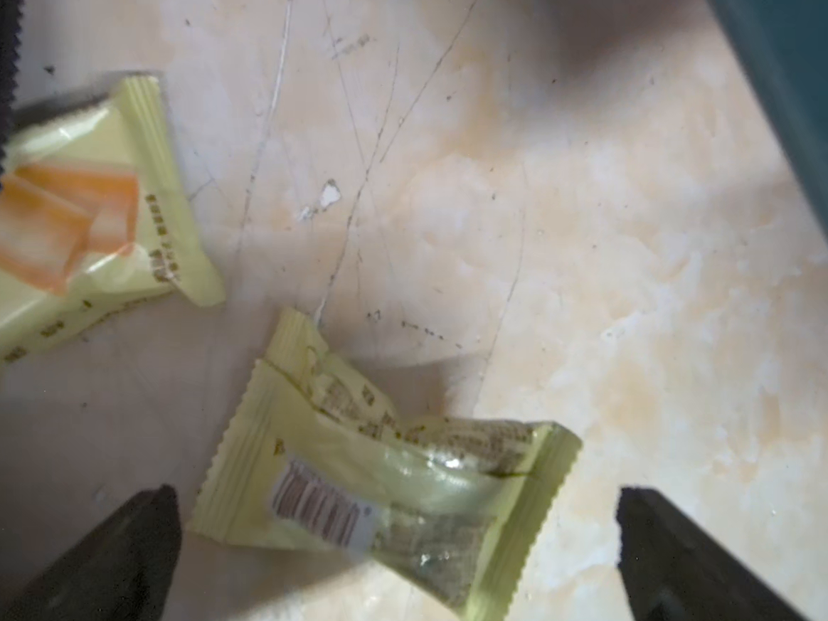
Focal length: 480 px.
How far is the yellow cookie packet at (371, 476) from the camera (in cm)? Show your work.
True size ~ 7.9 cm
Edge pixels: (233, 416), (531, 545)
Size in the image = sqrt((531 - 233)**2 + (545 - 416)**2) = 325 px
Distance from the camera = focal length * true size / size in the image = 480 * 7.9 / 325 = 11.7 cm
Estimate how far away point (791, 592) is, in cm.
18.3
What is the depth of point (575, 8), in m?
0.180
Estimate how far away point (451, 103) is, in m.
0.157
